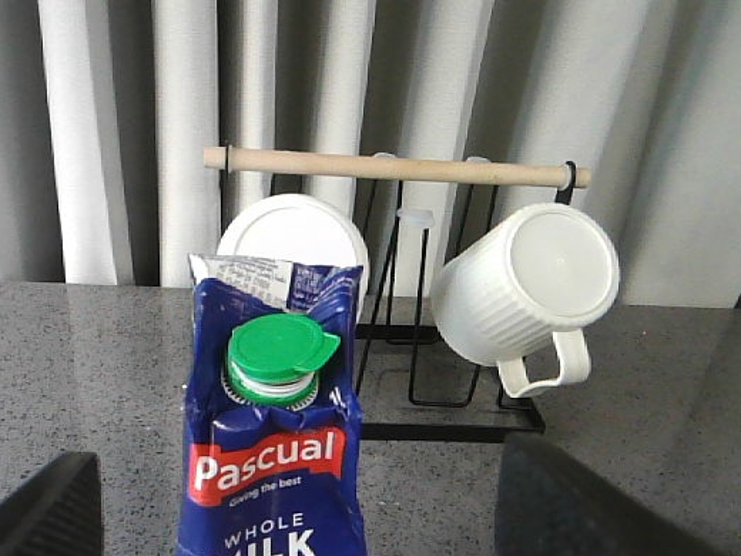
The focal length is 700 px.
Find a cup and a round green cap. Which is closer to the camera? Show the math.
Cup: pixel (537, 278), depth ≈ 38.9 cm
Round green cap: pixel (278, 348), depth ≈ 21.5 cm
Compare the depths: 21.5 < 38.9
Closer: round green cap
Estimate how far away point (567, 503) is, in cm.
8.7
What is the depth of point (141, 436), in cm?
45.9
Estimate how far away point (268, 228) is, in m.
0.386
